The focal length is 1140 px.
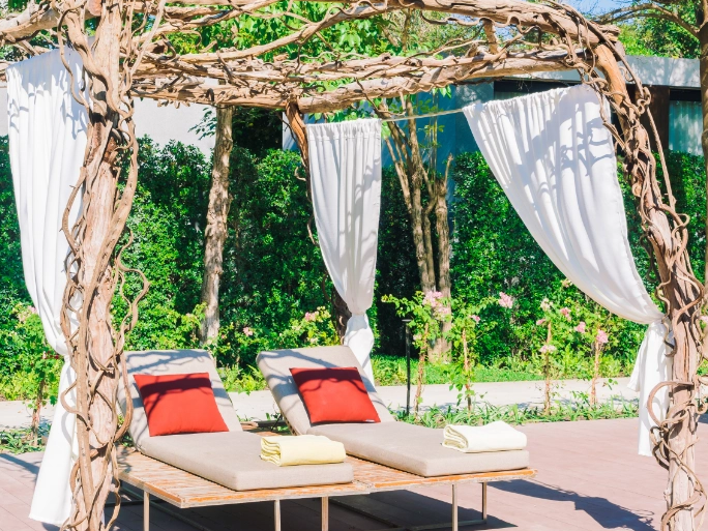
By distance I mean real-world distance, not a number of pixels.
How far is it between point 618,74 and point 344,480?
8.00ft

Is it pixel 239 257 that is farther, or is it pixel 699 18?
pixel 699 18

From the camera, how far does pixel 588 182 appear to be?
5810 mm

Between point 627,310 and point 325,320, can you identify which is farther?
point 325,320

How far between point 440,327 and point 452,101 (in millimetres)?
4270

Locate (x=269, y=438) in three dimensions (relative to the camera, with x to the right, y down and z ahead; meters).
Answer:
(-0.43, 0.87, 5.75)

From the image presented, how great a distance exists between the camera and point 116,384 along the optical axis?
4.55 metres

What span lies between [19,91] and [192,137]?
1022 centimetres

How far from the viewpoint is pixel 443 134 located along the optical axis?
13495mm

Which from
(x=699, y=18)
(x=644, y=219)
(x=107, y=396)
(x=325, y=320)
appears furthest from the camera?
(x=699, y=18)

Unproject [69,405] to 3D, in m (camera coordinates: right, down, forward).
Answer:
(-1.16, 0.57, 4.59)

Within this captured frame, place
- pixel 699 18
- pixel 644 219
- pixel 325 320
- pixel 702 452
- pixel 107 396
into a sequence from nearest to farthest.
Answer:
1. pixel 107 396
2. pixel 644 219
3. pixel 702 452
4. pixel 325 320
5. pixel 699 18

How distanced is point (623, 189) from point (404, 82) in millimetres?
6206

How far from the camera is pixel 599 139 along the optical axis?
5787mm

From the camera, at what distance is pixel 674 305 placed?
5727mm

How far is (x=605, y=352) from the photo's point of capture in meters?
12.6

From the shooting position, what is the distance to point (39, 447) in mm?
8242

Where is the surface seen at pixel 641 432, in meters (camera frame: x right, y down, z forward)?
(1.43, 0.83, 5.81)

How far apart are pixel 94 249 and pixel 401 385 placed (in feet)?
24.0

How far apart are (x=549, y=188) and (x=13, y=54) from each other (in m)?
15.4

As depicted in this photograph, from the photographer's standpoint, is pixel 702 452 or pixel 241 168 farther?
pixel 241 168

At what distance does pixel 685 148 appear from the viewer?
16.1 meters

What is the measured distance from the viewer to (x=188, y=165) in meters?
11.4
